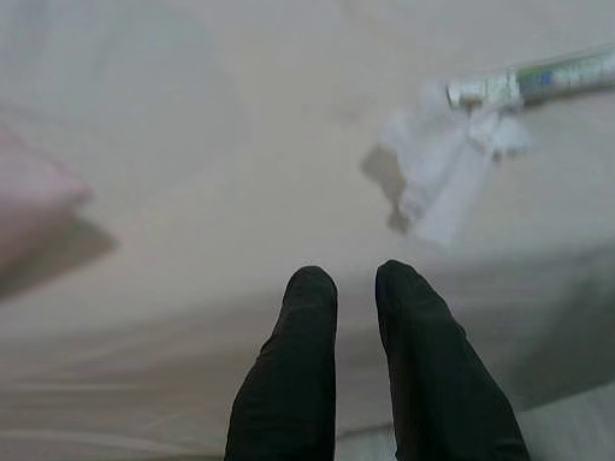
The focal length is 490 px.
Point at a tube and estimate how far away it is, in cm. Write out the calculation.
Position in the image: (567, 72)
Edge pixels: (563, 60), (570, 95)
Span in the image = √((570 - 563)² + (95 - 60)²) = 36 px
True span ≈ 2.5 cm
Depth = focal length × true span / span in the image = 490 × 2.5 / 36 = 34.0 cm
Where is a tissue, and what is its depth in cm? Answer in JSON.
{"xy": [444, 167], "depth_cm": 30.4}
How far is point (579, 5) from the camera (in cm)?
36.5
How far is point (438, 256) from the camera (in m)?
0.28
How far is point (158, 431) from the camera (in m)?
0.37
